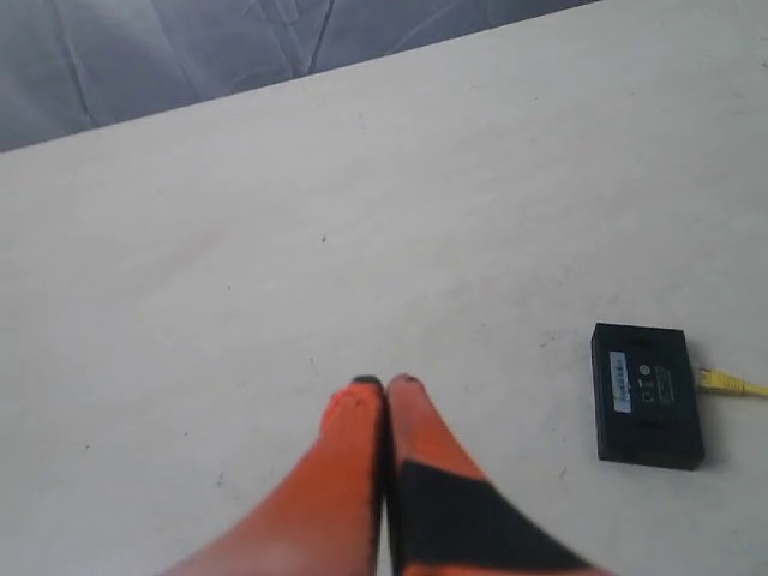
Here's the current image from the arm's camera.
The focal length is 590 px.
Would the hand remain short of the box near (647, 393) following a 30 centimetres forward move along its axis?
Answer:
no
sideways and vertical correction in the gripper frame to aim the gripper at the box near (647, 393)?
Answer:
right 0.155 metres and down 0.125 metres
